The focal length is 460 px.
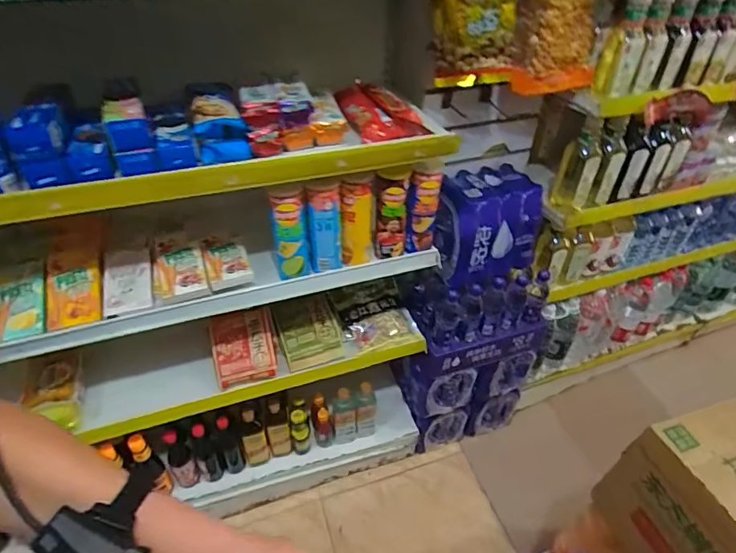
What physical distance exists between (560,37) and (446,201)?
0.388m

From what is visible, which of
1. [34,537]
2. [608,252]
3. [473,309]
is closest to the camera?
[34,537]

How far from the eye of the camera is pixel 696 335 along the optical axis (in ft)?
6.244

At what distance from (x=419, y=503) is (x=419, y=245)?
2.904 ft

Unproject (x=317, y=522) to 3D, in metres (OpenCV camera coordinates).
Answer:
(-0.153, 0.746, 1.389)

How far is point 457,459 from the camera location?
1.538 metres

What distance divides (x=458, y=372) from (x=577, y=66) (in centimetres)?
80.2

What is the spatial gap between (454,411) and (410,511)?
0.336 meters

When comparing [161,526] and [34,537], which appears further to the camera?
[161,526]

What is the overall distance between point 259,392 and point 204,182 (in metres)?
0.575

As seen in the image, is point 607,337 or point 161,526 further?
point 607,337

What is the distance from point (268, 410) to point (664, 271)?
4.422ft

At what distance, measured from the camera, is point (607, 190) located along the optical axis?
1.184m

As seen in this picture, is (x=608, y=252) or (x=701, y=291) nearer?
(x=608, y=252)

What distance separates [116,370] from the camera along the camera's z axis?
109.1cm

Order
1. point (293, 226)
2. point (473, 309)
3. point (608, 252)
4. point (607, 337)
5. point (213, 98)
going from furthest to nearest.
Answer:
1. point (607, 337)
2. point (608, 252)
3. point (473, 309)
4. point (293, 226)
5. point (213, 98)

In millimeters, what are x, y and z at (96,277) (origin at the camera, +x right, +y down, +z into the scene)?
(-522, 2, 877)

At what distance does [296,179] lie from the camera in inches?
30.32

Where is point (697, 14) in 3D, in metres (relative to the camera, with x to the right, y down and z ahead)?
(0.693, -0.551, 0.960)

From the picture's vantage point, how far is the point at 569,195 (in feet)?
3.828

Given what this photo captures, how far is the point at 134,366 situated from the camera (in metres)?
1.093

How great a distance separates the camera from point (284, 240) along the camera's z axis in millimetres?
880

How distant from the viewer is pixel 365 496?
1436mm
